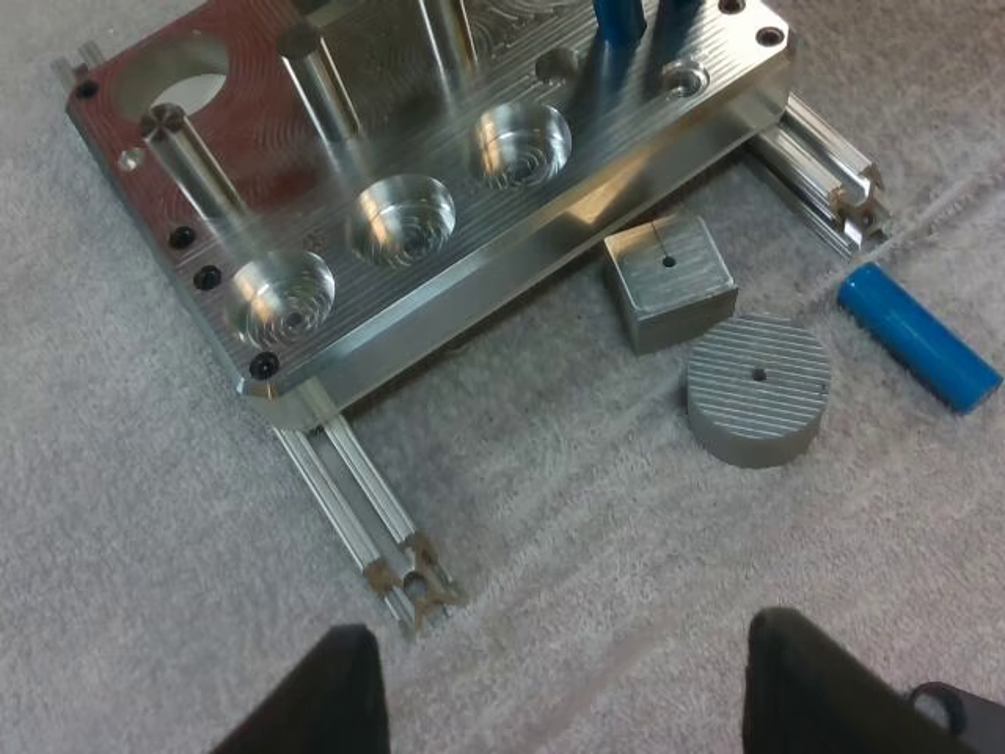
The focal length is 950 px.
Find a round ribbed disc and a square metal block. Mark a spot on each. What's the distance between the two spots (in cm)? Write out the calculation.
Round ribbed disc: pixel (759, 369), depth ≈ 33.6 cm
Square metal block: pixel (671, 281), depth ≈ 35.5 cm
Difference in the image plane ≈ 4.3 cm
Depth difference = 35.5 - 33.6 = 1.9 cm
Distance = √(difference in the image plane² + depth difference²) = √(4.3² + 1.9²) = 4.7 cm
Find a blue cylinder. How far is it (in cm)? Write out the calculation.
Pixel: (939, 360)
Edges: (898, 359), (935, 318)
Size in pixels = √((935 - 898)² + (359 - 318)²) = 55 px
Physical size ≈ 1.9 cm
Depth = focal length · physical size / size in pixels = 950 · 1.9 / 55 = 32.8 cm
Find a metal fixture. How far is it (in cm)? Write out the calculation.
Pixel: (814, 168)
Edges: (773, 126), (883, 236)
Size in pixels = √((883 - 773)² + (236 - 126)²) = 156 px
Physical size ≈ 6.2 cm
Depth = focal length · physical size / size in pixels = 950 · 6.2 / 156 = 37.8 cm
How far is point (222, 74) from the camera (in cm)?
40.1
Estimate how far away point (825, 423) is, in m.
0.354
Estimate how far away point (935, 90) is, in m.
0.410
